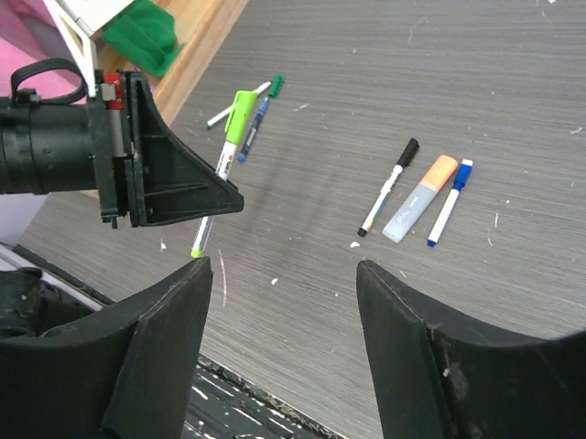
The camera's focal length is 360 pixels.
does the gripper need to shift left to line up with the white pen seen at (464, 171) Nope.
What's the depth of the orange-capped highlighter in this frame? 0.405 m.
What is the remaining forward travel for the fingers to reach the blue-ended pen seen at (259, 116)? 0.402 m.
For alignment with the orange-capped highlighter, what lateral step should the arm take? 0.169 m right.
